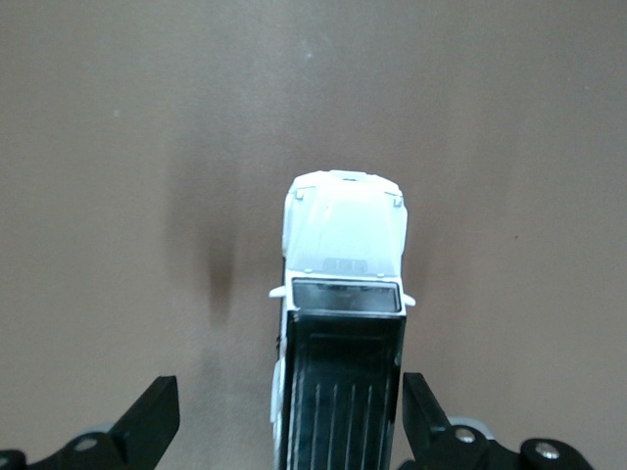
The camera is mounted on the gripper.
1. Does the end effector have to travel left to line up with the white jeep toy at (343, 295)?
no
